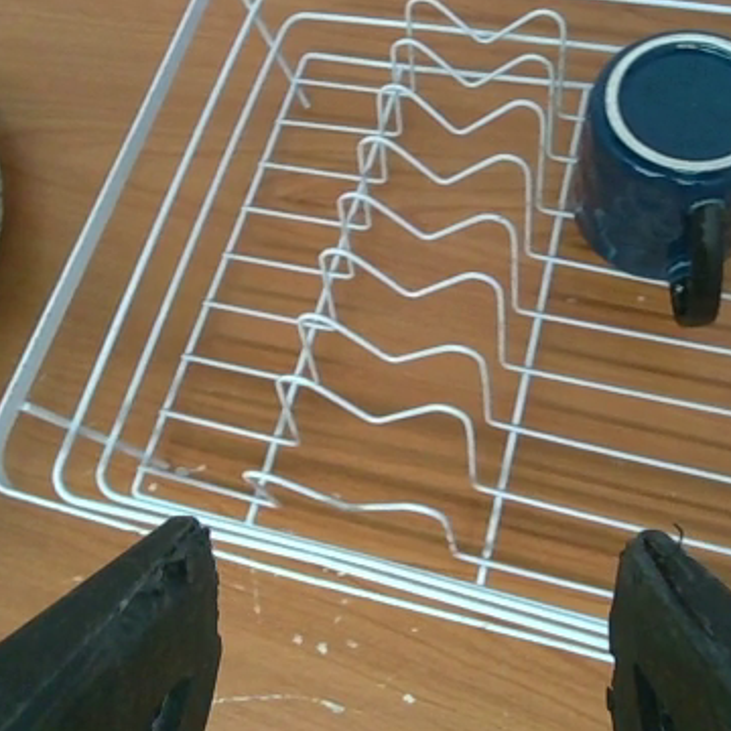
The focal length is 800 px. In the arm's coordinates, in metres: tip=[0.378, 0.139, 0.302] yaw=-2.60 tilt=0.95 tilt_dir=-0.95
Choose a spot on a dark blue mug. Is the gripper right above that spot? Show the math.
Dark blue mug: pixel (689, 114)
Where the gripper would land: (499, 643)
Error right in the image ~ 0.091 m
Error up in the image ~ 0.197 m
Image right, in the arm's axes = (cos(yaw), sin(yaw)) = (cos(-2.60), sin(-2.60)) = (-0.857, -0.516)
Image up, in the arm's axes = (-sin(yaw), cos(yaw)) = (0.516, -0.857)
Move = error right * image right + error up * image up = 0.091 * (-0.857, -0.516) + 0.197 * (0.516, -0.857) = (0.024, -0.216) m
Goal = tip + move = (0.378, 0.139) + (0.024, -0.216) = (0.402, -0.077) m
Distance to move = sqrt(0.024**2 + (-0.216)**2) = 0.217 m
Lined up (within 0.02 m)? 0.217 >= 0.02, so no
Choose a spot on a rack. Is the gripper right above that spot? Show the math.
Rack: pixel (352, 445)
Where the gripper would land: (499, 643)
Error right in the image ~ -0.069 m
Error up in the image ~ 0.091 m
Image right, in the arm's axes = (cos(yaw), sin(yaw)) = (cos(-2.60), sin(-2.60)) = (-0.857, -0.516)
Image up, in the arm's axes = (-sin(yaw), cos(yaw)) = (0.516, -0.857)
Move = error right * image right + error up * image up = -0.069 * (-0.857, -0.516) + 0.091 * (0.516, -0.857) = (0.106, -0.042) m
Goal = tip + move = (0.378, 0.139) + (0.106, -0.042) = (0.484, 0.097) m
Distance to move = sqrt(0.106**2 + (-0.042)**2) = 0.114 m
Lined up (within 0.02 m)? 0.114 >= 0.02, so no
